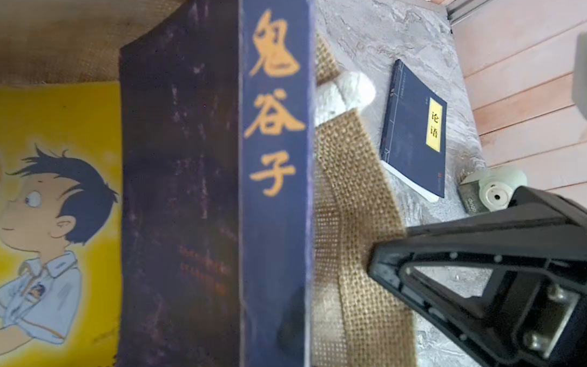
1. What's the distance to the point at column 28, row 352 from the camera position?
A. 29.4cm B. 49.0cm C. 17.7cm D. 10.6cm
C
2. Please estimate how far the point at column 510, row 326 lies from the point at column 391, row 345.
A. 4.5cm B. 2.4cm
A
3. Depth reading at the point at column 505, row 86?
A. 117.3cm B. 75.1cm
B
